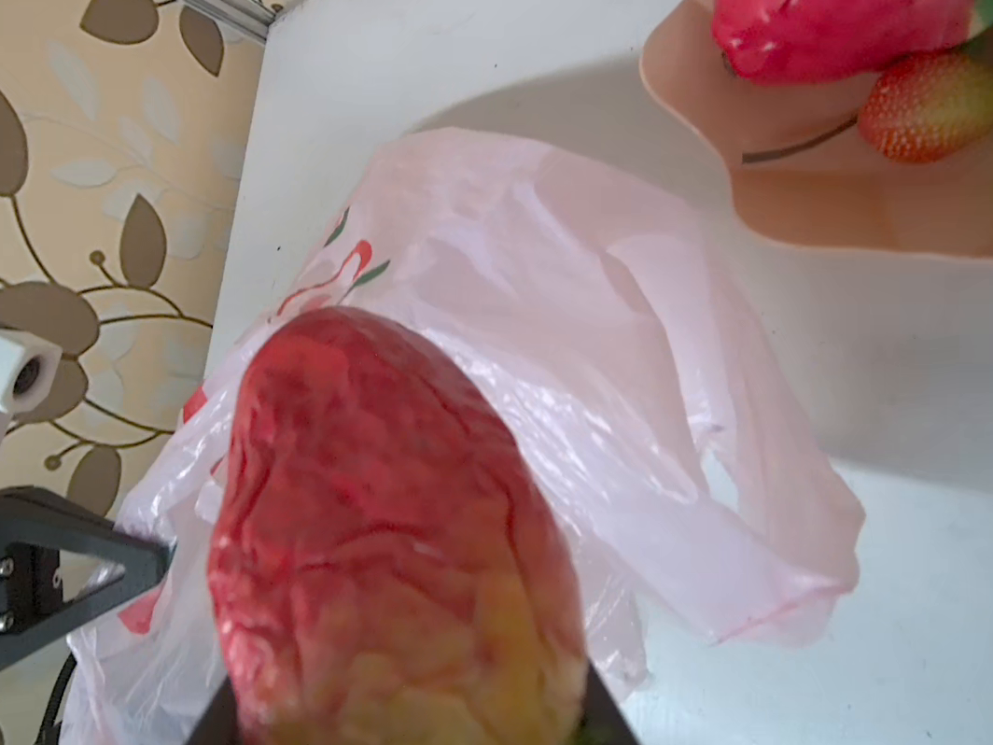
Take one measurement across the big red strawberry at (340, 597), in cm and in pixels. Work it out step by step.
True size ≈ 4.2 cm
Opposite edges: (216, 623), (567, 551)
Size in pixels = √((567 - 216)² + (623 - 551)²) = 358 px
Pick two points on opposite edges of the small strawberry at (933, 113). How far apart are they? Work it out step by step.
True size ≈ 3.4 cm
Opposite edges: (906, 58), (953, 152)
Size in pixels = √((953 - 906)² + (152 - 58)²) = 105 px
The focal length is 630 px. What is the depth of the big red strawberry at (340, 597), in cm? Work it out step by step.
Depth = focal length · true size / size in pixels = 630 · 4.2 / 358 = 7.4 cm
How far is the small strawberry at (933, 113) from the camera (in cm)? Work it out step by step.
Depth = focal length · true size / size in pixels = 630 · 3.4 / 105 = 20.4 cm
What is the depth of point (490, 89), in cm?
46.8
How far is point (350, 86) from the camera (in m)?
0.638
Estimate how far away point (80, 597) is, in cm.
27.5
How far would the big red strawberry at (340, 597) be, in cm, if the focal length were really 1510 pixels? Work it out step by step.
Depth = focal length · true size / size in pixels = 1510 · 4.2 / 358 = 17.7 cm
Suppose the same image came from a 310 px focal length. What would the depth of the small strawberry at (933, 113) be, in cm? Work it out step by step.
Depth = focal length · true size / size in pixels = 310 · 3.4 / 105 = 10.0 cm
